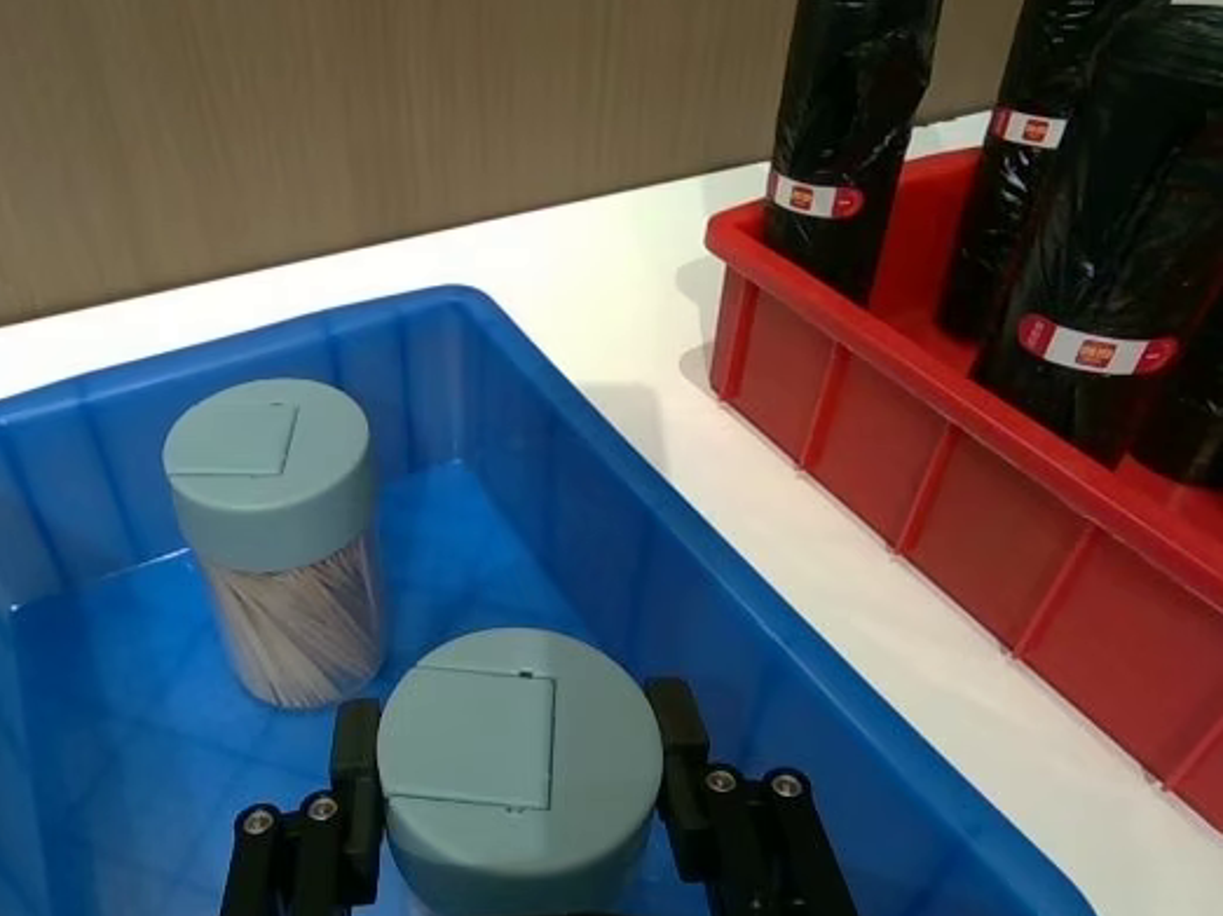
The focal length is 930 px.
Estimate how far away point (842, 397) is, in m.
0.30
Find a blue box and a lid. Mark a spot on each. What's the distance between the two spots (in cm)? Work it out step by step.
Blue box: at (76, 750), depth: about 24.4 cm
Lid: at (268, 458), depth: about 21.1 cm
Difference across the image: about 9.9 cm
Depth difference = 24.4 - 21.1 = 3.3 cm
Total distance = sqrt(difference across the image^2 + depth difference^2) = sqrt(9.9^2 + 3.3^2) = 10.4 cm
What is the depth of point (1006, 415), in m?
0.24
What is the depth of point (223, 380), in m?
0.27
